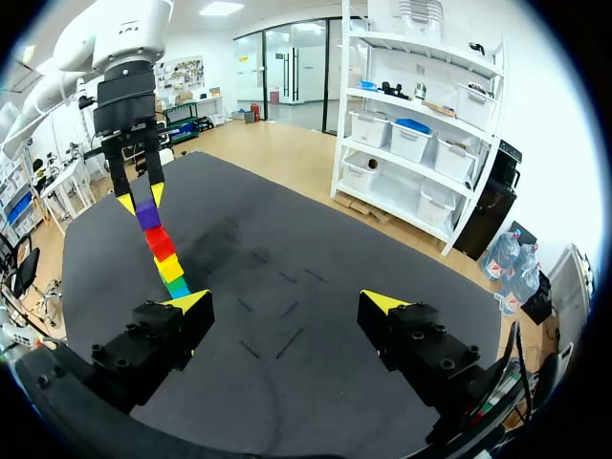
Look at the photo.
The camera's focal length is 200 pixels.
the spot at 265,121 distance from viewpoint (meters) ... 3.8
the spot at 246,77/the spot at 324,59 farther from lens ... spot at 246,77
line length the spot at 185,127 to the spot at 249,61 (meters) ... 1.9
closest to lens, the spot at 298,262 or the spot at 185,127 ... spot at 298,262
